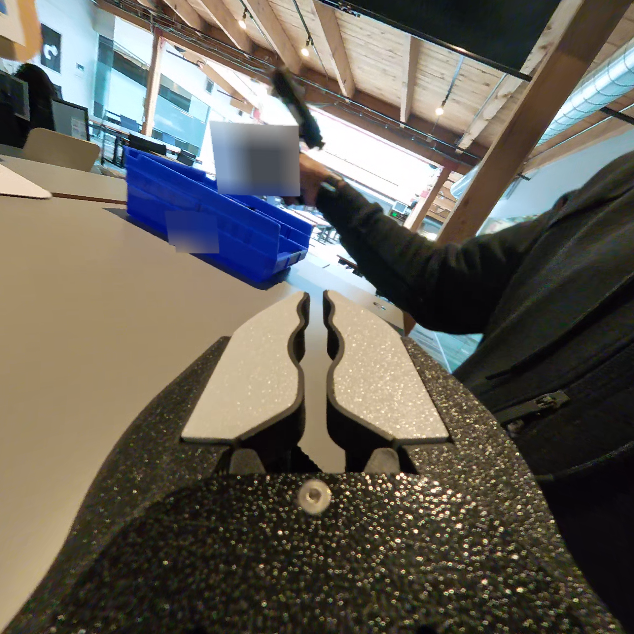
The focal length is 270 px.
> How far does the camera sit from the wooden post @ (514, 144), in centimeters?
143.8 centimeters
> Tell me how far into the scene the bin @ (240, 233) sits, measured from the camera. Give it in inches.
16.6 inches
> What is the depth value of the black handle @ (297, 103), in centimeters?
43.8 centimeters
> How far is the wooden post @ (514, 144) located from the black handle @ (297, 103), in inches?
62.9 inches
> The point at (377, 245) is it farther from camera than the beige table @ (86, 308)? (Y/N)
Y
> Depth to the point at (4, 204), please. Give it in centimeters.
31.9 centimeters
